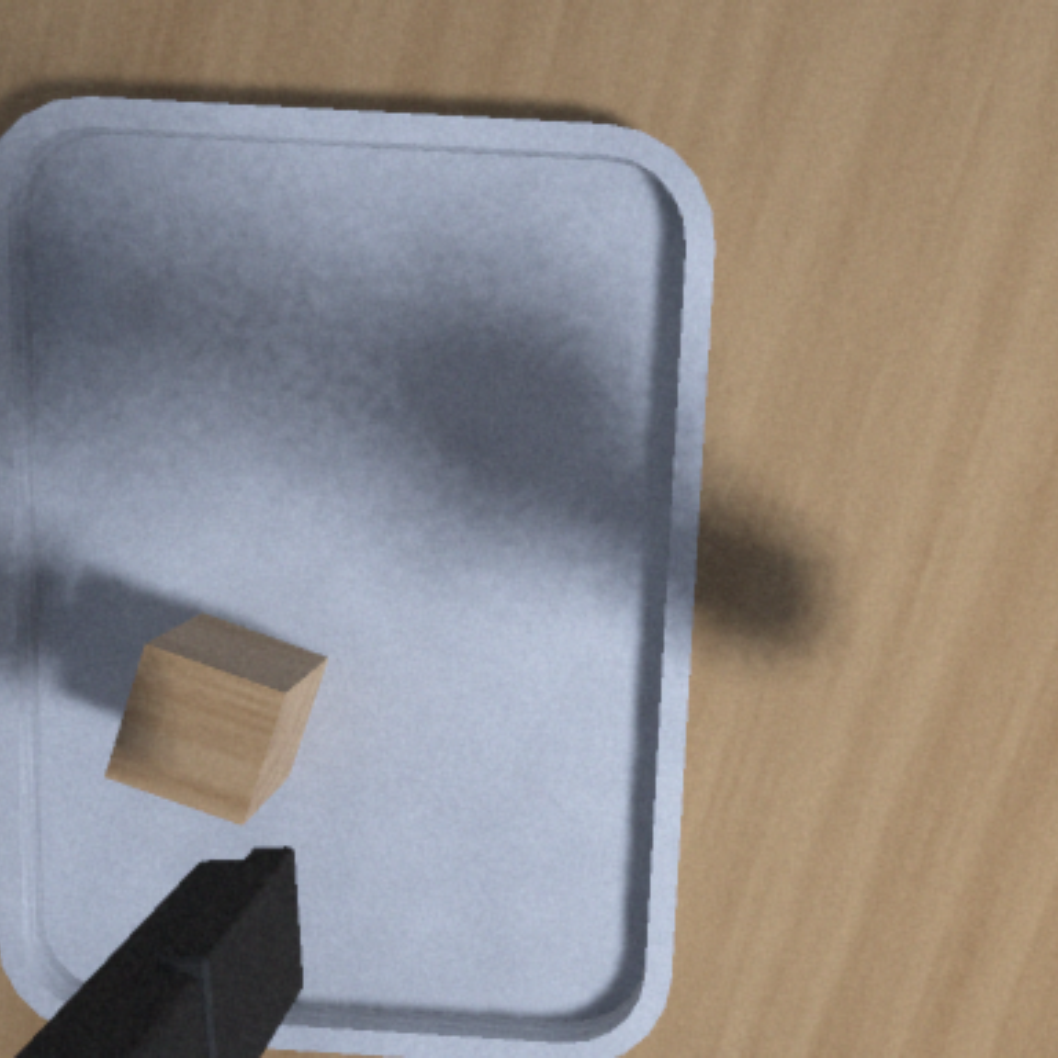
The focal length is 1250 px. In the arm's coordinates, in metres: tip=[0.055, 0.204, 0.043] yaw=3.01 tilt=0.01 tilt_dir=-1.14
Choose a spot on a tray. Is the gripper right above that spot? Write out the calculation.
Tray: at (373, 502)
Spot straight below the gripper: (699, 736)
Gap right in the picture ≈ -0.055 m
Gap up in the picture ≈ 0.042 m
Picture right, in the arm's axes = (cos(yaw), sin(yaw)) = (cos(3.01), sin(3.01)) = (-0.991, 0.131)
Picture up, in the arm's axes = (-sin(yaw), cos(yaw)) = (-0.131, -0.991)
Move = gap right · picture right + gap up · picture up = -0.055 · (-0.991, 0.131) + 0.042 · (-0.131, -0.991) = (0.049, -0.049) m
New position = tip + move = (0.055, 0.204) + (0.049, -0.049) = (0.104, 0.155) m
Distance to move = √(0.049² + (-0.049)²) = 0.069 m
Lined up (within 0.02 m)? 0.069 ≥ 0.02, so no
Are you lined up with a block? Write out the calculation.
Block: at (216, 717)
Spot straight below the gripper: (699, 736)
Gap right in the picture ≈ -0.075 m
Gap up in the picture ≈ 0.012 m
Picture right, in the arm's axes = (cos(yaw), sin(yaw)) = (cos(3.01), sin(3.01)) = (-0.991, 0.131)
Picture up, in the arm's axes = (-sin(yaw), cos(yaw)) = (-0.131, -0.991)
Move = gap right · picture right + gap up · picture up = -0.075 · (-0.991, 0.131) + 0.012 · (-0.131, -0.991) = (0.073, -0.022) m
New position = tip + move = (0.055, 0.204) + (0.073, -0.022) = (0.128, 0.182) m
Distance to move = √(0.073² + (-0.022)²) = 0.076 m
Lined up (within 0.02 m)? 0.076 ≥ 0.02, so no
